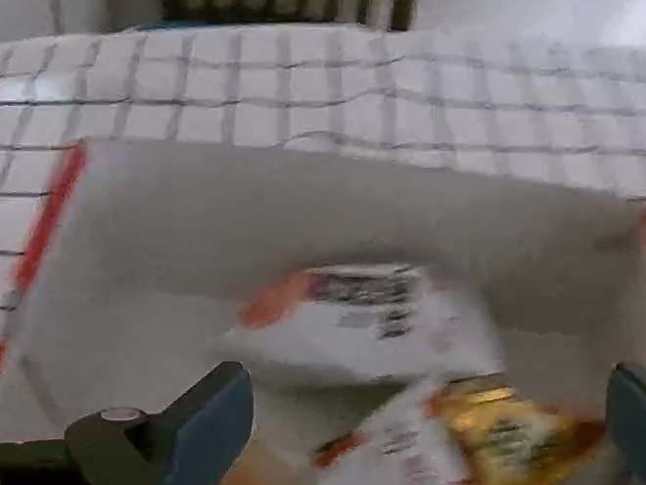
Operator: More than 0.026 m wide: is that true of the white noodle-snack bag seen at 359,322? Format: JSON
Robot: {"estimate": true}
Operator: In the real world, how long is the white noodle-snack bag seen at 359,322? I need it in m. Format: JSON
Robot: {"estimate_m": 0.120}
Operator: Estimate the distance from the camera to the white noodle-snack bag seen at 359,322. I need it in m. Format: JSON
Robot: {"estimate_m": 0.327}
